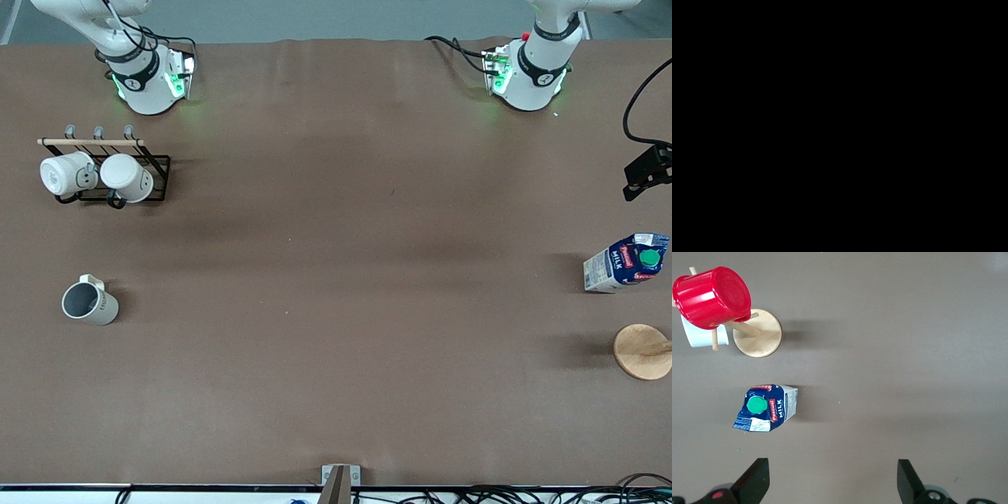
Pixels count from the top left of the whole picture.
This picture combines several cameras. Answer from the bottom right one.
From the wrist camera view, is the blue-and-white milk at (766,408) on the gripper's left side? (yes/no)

Yes.

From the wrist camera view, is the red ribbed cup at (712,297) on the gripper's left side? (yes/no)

Yes.

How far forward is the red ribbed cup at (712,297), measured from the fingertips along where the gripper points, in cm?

The red ribbed cup at (712,297): 12.7 cm.

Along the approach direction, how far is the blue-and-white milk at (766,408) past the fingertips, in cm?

Approximately 24.0 cm.

